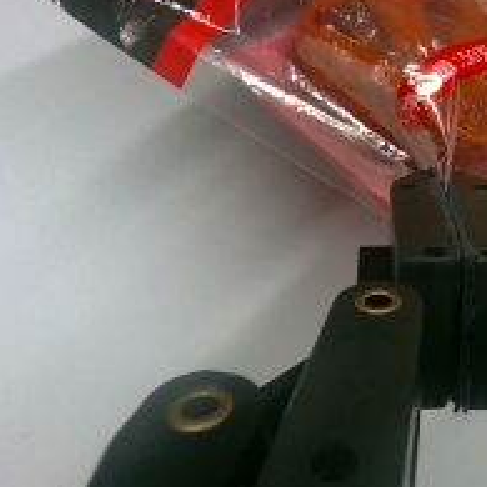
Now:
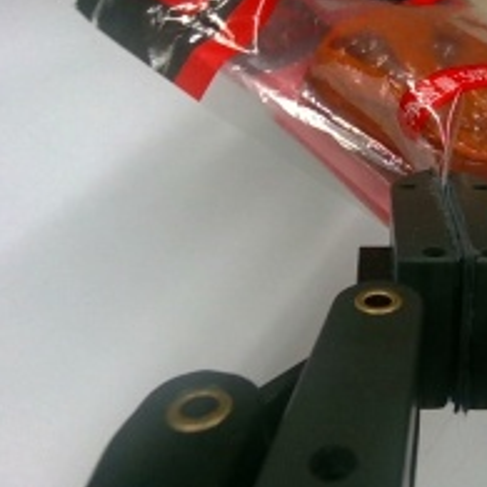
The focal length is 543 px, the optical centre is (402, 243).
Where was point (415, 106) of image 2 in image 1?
moved
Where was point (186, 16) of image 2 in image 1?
moved
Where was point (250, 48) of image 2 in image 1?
moved
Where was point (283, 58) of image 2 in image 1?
moved
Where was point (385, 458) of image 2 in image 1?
on the gripper
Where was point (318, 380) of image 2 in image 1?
on the gripper
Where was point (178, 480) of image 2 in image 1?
on the gripper
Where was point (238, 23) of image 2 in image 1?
moved
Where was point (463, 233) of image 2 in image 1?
on the gripper
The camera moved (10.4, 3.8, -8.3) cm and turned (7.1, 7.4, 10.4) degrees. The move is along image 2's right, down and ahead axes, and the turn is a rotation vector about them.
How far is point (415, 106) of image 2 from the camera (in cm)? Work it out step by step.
Match in image 1: it moved, so can't triangulate
Depth: about 12.6 cm
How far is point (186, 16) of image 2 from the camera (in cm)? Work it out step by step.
Match in image 1: it moved, so can't triangulate
Depth: about 14.4 cm
